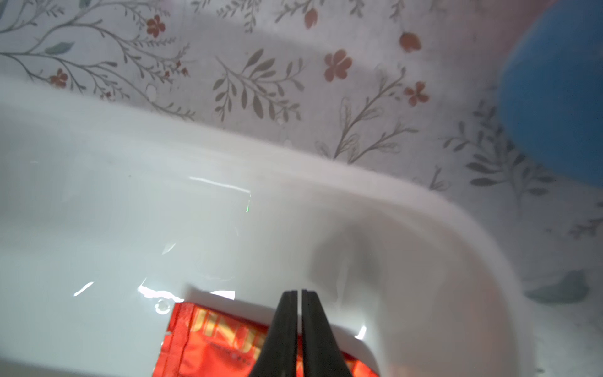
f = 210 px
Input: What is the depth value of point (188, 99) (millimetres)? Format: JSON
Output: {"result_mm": 139}
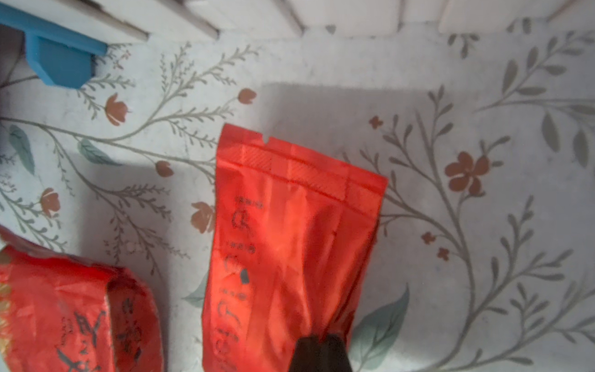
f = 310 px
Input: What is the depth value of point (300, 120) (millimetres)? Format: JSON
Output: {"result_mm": 108}
